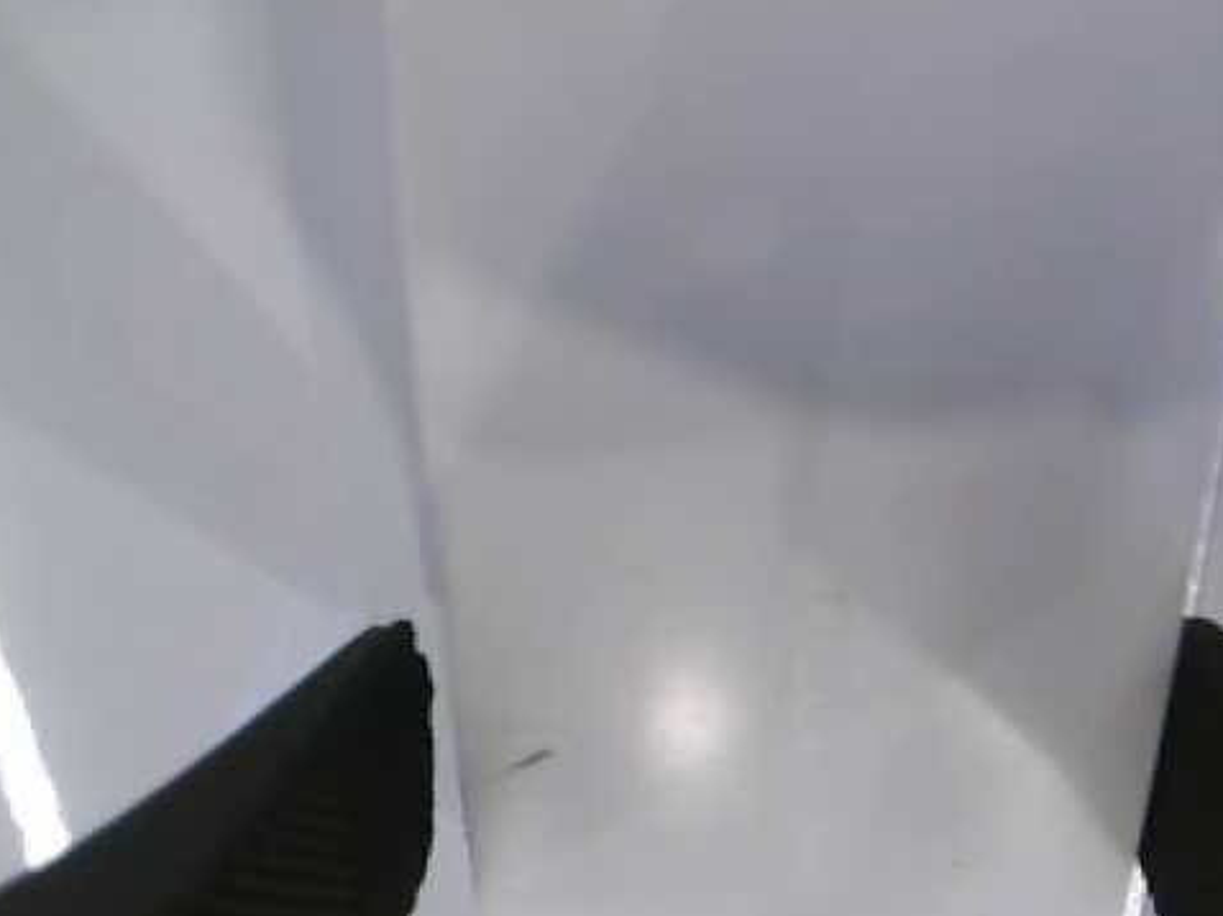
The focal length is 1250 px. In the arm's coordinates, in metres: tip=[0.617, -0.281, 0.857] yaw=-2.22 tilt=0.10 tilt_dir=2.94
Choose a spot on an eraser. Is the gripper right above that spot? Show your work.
Eraser: pixel (814, 513)
Where the gripper would land: (782, 700)
Offset right in the image ≈ 0.002 m
Offset up in the image ≈ 0.025 m
Image right, in the arm's axes = (cos(yaw), sin(yaw)) = (cos(-2.22), sin(-2.22)) = (-0.605, -0.797)
Image up, in the arm's axes = (-sin(yaw), cos(yaw)) = (0.797, -0.605)
Move = offset right × image right + offset up × image up = 0.002 × (-0.605, -0.797) + 0.025 × (0.797, -0.605) = (0.019, -0.017) m
New position = tip + move = (0.617, -0.281) + (0.019, -0.017) = (0.636, -0.298) m
Distance to move = √(0.019² + (-0.017)²) = 0.025 m
Lined up (within 0.02 m)? 0.025 ≥ 0.02, so no
